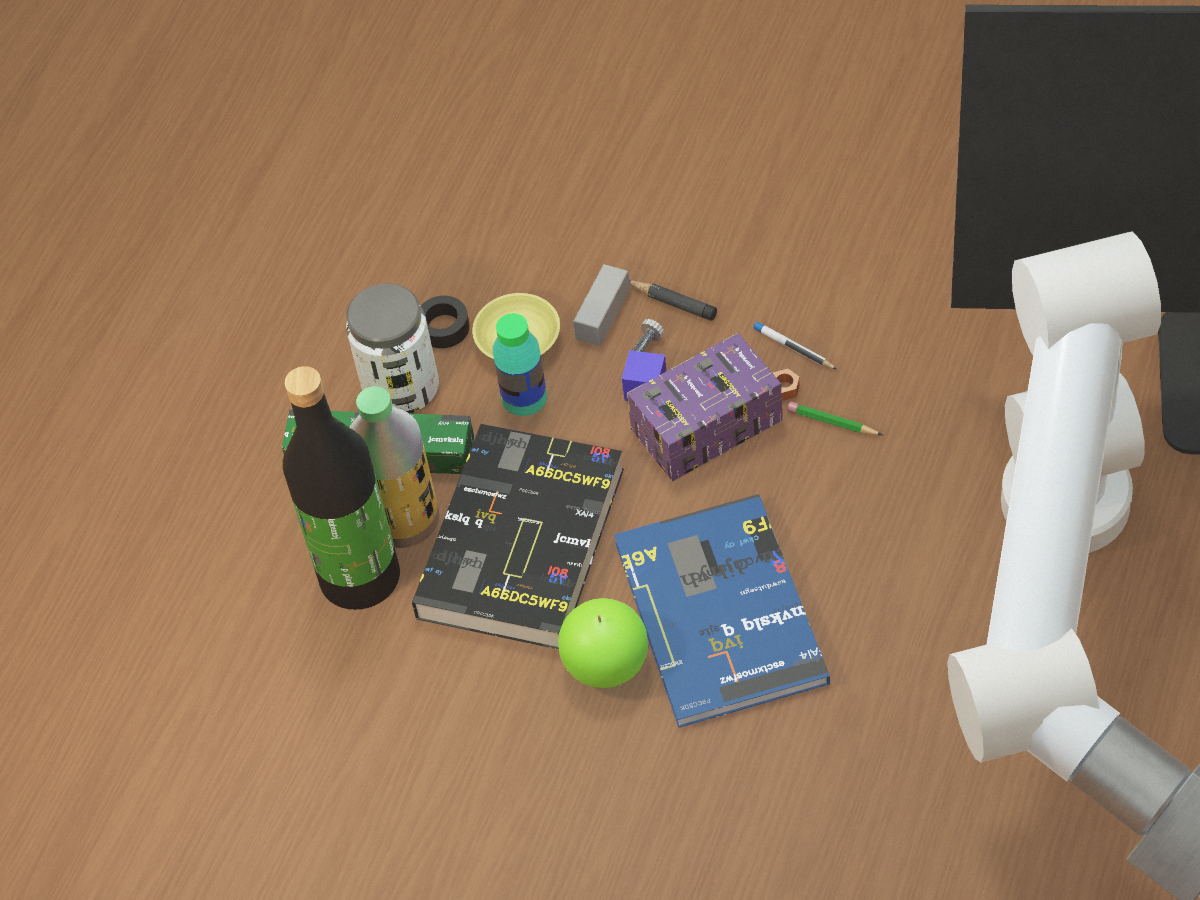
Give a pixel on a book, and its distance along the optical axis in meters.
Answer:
[519, 536], 2.361 meters

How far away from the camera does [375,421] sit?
226.9cm

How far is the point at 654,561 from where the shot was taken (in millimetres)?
2351

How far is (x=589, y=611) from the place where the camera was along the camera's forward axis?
2.26 m

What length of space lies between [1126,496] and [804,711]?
0.36 m

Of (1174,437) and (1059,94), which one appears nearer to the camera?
(1059,94)

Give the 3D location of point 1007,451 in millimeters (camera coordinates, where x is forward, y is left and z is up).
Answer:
(2408, -381, -1)

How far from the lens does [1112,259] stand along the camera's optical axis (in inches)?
82.57

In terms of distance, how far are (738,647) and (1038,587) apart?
33.7 cm

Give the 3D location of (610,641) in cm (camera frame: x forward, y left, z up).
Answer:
(224.3, -0.9, -16.7)

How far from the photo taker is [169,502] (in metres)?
2.45

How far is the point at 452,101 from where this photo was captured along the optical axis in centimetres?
272.3

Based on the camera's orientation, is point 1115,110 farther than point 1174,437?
No

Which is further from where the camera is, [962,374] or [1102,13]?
[962,374]

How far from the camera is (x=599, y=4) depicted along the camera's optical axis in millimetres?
2788

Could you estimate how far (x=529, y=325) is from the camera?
8.318 ft

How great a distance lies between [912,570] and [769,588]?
0.436 feet

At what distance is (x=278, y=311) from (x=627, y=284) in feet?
1.15
